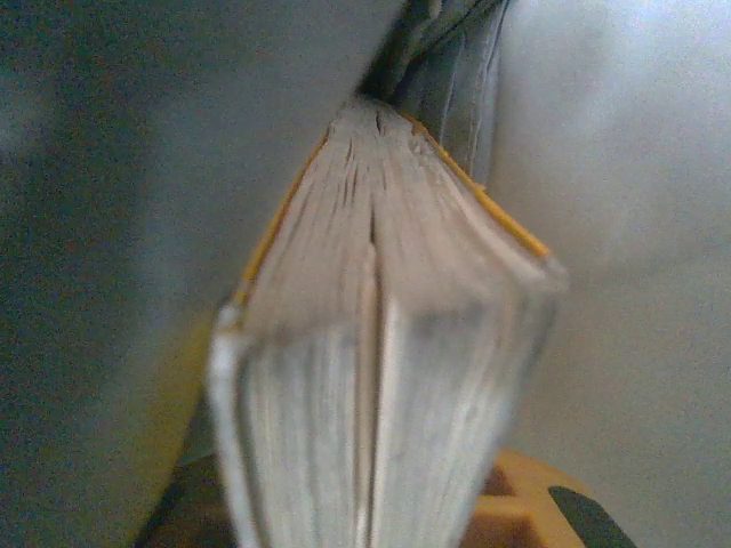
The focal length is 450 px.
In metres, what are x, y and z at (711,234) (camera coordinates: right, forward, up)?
(0.079, 0.102, 0.008)

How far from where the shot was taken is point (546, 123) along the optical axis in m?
0.152

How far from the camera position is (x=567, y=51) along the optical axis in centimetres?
14.0

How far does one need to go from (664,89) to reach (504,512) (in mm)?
108

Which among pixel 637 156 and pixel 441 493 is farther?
pixel 637 156

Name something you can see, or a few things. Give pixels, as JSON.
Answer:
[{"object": "yellow-covered book", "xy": [377, 343]}]

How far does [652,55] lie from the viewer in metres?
0.112

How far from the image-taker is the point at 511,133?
0.163 m

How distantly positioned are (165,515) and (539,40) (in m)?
0.168

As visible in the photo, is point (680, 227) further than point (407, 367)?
Yes

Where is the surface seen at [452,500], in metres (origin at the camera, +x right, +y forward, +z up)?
(0.012, 0.058, -0.030)

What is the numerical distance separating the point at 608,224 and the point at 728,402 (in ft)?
0.176

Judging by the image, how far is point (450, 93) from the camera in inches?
6.01

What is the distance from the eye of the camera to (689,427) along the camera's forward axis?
111 millimetres

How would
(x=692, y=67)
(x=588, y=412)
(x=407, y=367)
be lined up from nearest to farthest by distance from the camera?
(x=407, y=367) → (x=692, y=67) → (x=588, y=412)

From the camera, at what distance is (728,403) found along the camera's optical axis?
3.97 inches

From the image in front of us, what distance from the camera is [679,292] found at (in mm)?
111

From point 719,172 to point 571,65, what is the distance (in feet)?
0.198
